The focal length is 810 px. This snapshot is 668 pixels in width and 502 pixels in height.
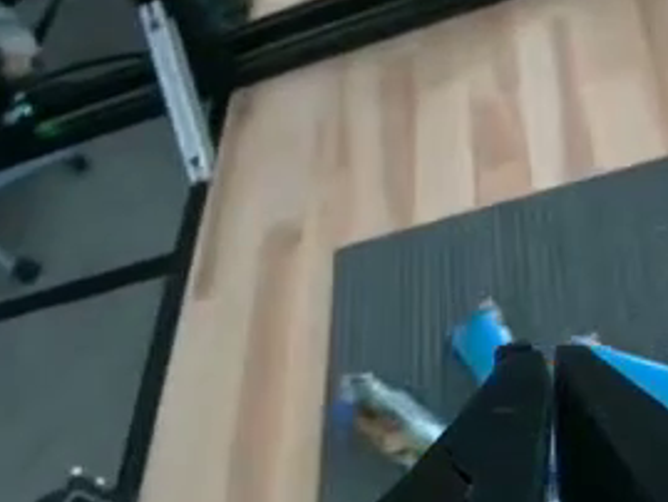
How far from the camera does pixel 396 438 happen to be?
441mm

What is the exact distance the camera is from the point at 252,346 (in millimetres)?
567

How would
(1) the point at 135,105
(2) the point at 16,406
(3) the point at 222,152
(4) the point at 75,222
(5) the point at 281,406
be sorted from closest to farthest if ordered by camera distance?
(5) the point at 281,406, (3) the point at 222,152, (1) the point at 135,105, (2) the point at 16,406, (4) the point at 75,222

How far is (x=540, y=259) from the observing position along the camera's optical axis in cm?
49.1

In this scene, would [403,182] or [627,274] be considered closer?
[627,274]

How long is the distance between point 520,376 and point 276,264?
516 mm

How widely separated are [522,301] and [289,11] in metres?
0.424

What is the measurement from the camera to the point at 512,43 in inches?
24.86

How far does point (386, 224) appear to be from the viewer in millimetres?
575

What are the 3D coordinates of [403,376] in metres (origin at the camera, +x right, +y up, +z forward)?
(0.043, -0.076, 0.490)

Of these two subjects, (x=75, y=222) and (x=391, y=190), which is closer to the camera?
(x=391, y=190)

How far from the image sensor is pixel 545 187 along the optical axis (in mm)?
525

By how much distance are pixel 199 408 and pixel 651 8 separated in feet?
1.429

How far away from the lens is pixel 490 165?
1.845ft

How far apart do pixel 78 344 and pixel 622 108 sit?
1.731 meters

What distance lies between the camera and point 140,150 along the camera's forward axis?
245.2 cm

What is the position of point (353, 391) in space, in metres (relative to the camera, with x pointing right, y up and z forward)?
(0.013, -0.081, 0.473)

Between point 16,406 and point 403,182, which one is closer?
point 403,182

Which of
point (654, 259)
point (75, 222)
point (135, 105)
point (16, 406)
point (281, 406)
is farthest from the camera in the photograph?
point (75, 222)

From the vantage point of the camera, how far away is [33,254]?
2.371 metres

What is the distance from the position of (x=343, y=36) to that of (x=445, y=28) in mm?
94

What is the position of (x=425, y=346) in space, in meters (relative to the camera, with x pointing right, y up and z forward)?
(0.057, -0.058, 0.494)

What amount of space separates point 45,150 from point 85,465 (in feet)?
3.546
